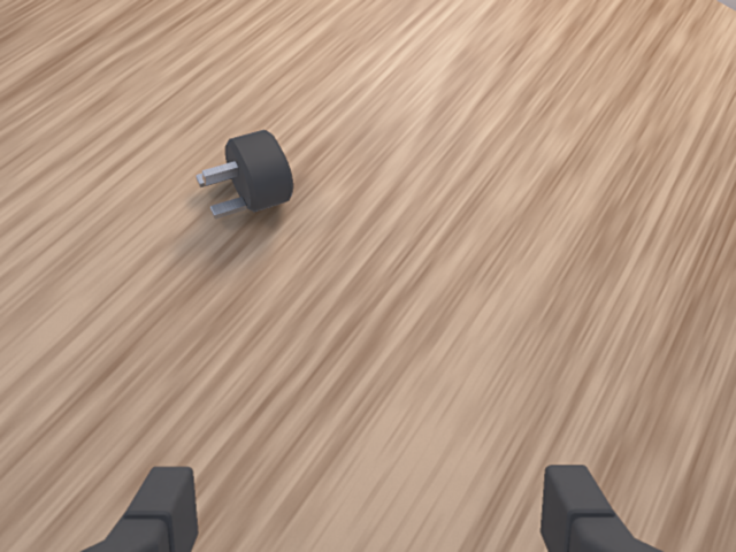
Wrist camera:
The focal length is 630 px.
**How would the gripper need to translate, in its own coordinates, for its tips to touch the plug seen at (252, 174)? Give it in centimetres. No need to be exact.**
Left 6 cm, up 5 cm, forward 21 cm

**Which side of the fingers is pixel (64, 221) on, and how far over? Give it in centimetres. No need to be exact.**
Left 16 cm

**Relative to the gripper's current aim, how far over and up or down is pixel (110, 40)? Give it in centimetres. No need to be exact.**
Left 16 cm, up 13 cm

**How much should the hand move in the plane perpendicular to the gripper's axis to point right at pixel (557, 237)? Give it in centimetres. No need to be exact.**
Right 12 cm, up 1 cm

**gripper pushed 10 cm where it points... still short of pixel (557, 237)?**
Yes

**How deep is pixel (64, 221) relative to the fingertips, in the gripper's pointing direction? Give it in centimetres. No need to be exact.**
21 cm

